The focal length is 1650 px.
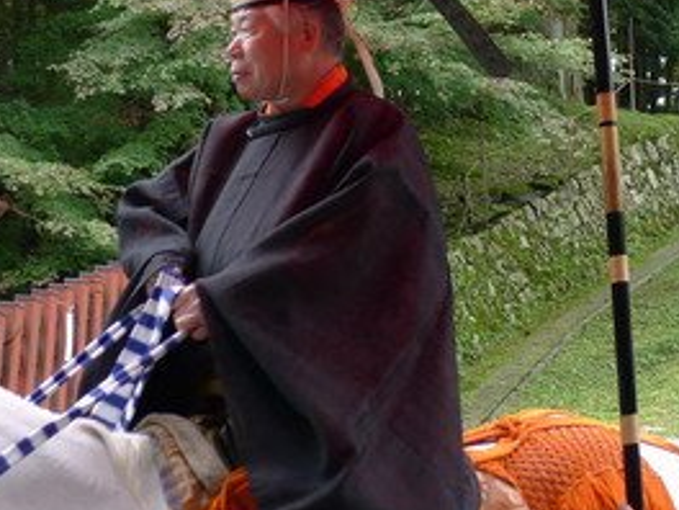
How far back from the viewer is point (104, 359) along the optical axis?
162 inches

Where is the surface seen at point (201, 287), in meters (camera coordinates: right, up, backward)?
(-0.28, -0.07, -3.48)

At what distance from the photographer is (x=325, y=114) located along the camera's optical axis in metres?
3.84

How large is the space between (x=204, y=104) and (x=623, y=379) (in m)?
9.27

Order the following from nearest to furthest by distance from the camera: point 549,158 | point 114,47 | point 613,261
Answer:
point 613,261
point 114,47
point 549,158

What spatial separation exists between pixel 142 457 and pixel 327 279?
0.59 metres

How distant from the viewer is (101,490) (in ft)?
11.6

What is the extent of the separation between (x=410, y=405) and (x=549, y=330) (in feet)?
49.5

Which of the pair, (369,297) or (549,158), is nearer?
(369,297)

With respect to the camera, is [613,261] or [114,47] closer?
[613,261]

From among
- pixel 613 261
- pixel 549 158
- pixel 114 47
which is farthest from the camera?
pixel 549 158

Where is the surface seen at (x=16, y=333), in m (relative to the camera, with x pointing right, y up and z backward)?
(-1.54, -0.38, -8.09)

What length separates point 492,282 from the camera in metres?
18.3

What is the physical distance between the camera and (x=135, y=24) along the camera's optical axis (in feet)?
39.1

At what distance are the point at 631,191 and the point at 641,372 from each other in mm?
7491

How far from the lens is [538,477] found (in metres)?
4.33

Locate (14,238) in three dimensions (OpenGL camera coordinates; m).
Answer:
(-2.54, 0.13, -13.20)

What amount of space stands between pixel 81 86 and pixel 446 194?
22.9ft

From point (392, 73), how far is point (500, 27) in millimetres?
2139

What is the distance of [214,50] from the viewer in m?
11.5

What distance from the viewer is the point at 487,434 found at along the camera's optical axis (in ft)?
14.8

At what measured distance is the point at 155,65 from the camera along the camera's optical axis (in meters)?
11.6

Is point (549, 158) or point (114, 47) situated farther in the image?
point (549, 158)
